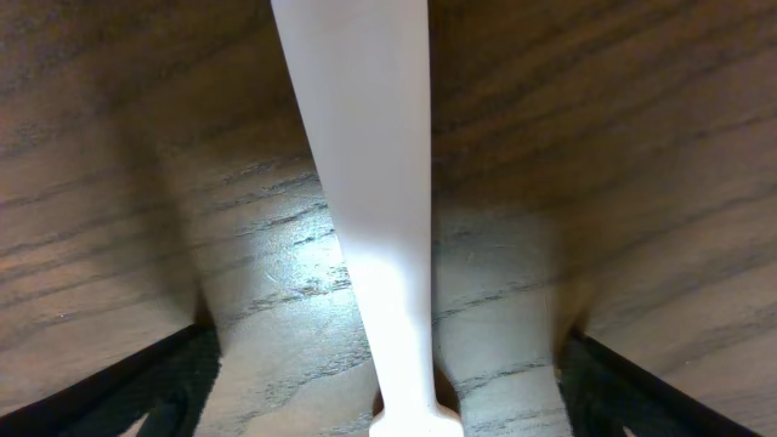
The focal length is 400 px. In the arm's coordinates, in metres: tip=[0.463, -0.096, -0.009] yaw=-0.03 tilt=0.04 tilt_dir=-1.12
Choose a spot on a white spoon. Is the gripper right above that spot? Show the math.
White spoon: at (355, 41)
Spot straight below the gripper: (384, 361)
Offset right in the image ≈ -0.005 m
Offset up in the image ≈ 0.070 m
Image right, in the arm's axes = (cos(yaw), sin(yaw)) = (cos(-0.03), sin(-0.03)) = (1.000, -0.030)
Image up, in the arm's axes = (-sin(yaw), cos(yaw)) = (0.030, 1.000)
Move = offset right * image right + offset up * image up = -0.005 * (1.000, -0.030) + 0.070 * (0.030, 1.000) = (-0.003, 0.070) m
Goal = tip + move = (0.463, -0.096) + (-0.003, 0.070) = (0.460, -0.026) m
Length of the move = sqrt((-0.003)^2 + 0.070^2) = 0.070 m
Lined up (within 0.02 m)? 0.070 >= 0.02, so no
